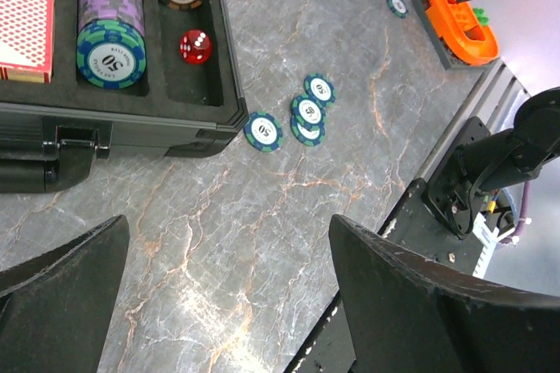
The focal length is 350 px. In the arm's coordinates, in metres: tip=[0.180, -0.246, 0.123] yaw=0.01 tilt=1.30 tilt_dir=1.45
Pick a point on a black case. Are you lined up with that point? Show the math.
Black case: at (32, 129)
Spot straight below the gripper: (164, 264)
Error right in the image ~ -0.090 m
Error up in the image ~ 0.060 m
Image right, in the arm's axes = (cos(yaw), sin(yaw)) = (cos(0.01), sin(0.01)) = (1.000, 0.010)
Image up, in the arm's axes = (-sin(yaw), cos(yaw)) = (-0.010, 1.000)
Move = error right * image right + error up * image up = -0.090 * (1.000, 0.010) + 0.060 * (-0.010, 1.000) = (-0.091, 0.059) m
Target = tip + move = (0.180, -0.246) + (-0.091, 0.059) = (0.089, -0.187) m
Distance to move = sqrt((-0.091)**2 + 0.059**2) = 0.108 m
Lined up (within 0.02 m)? 0.108 >= 0.02, so no
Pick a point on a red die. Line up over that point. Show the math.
Red die: at (195, 43)
Spot straight below the gripper: (164, 264)
Error right in the image ~ -0.002 m
Error up in the image ~ 0.148 m
Image right, in the arm's axes = (cos(yaw), sin(yaw)) = (cos(0.01), sin(0.01)) = (1.000, 0.010)
Image up, in the arm's axes = (-sin(yaw), cos(yaw)) = (-0.010, 1.000)
Move = error right * image right + error up * image up = -0.002 * (1.000, 0.010) + 0.148 * (-0.010, 1.000) = (-0.003, 0.148) m
Target = tip + move = (0.180, -0.246) + (-0.003, 0.148) = (0.177, -0.098) m
Distance to move = sqrt((-0.003)**2 + 0.148**2) = 0.148 m
Lined up before moving (within 0.02 m)? 0.148 >= 0.02, so no
